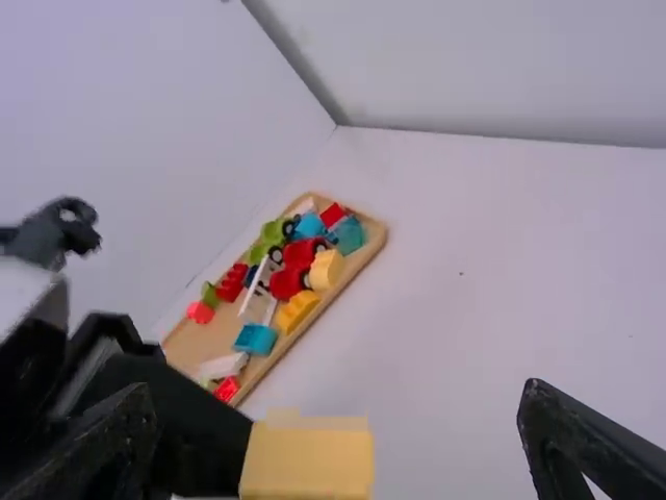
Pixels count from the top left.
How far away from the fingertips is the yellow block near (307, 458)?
2.0 cm.
